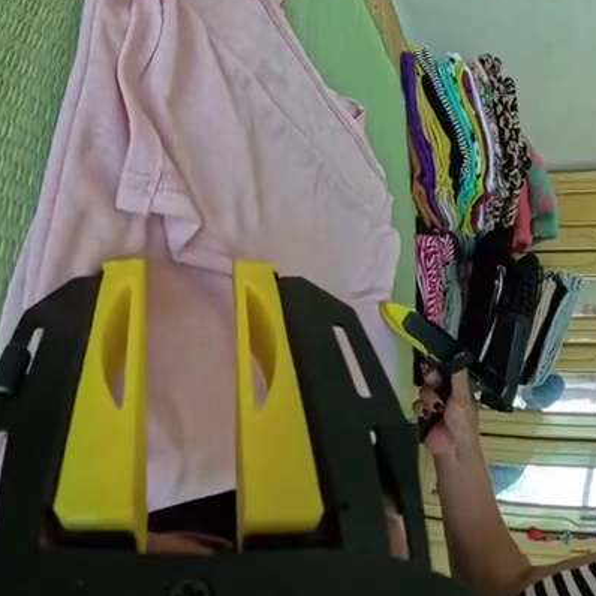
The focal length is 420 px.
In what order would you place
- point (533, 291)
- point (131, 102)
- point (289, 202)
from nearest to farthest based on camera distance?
point (131, 102) < point (289, 202) < point (533, 291)

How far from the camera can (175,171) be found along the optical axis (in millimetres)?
292

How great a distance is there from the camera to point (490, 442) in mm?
2499

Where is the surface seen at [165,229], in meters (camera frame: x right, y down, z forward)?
(-0.096, -0.050, 0.295)

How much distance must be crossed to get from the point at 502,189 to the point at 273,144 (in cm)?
122.5

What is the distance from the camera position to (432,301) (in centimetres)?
158.9

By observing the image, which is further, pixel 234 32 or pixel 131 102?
pixel 234 32

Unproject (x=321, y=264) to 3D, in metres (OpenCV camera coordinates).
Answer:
(0.034, -0.048, 0.603)

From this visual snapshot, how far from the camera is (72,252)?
222mm

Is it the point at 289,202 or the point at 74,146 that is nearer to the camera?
the point at 74,146

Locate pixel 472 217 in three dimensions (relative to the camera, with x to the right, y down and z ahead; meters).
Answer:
(0.703, -0.304, 1.617)

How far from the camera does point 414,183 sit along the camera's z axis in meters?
1.46

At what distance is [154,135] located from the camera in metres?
0.27

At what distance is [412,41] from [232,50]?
169.1 cm

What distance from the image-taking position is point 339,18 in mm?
803

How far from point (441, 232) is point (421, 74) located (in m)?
0.64

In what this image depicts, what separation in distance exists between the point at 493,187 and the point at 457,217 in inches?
10.68

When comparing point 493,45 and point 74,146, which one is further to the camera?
point 493,45

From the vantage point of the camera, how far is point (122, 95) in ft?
0.81

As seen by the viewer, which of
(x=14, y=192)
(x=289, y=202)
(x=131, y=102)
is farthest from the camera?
(x=289, y=202)

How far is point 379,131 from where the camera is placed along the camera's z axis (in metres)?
1.06

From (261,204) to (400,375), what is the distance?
93.3 cm

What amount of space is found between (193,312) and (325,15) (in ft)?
2.31
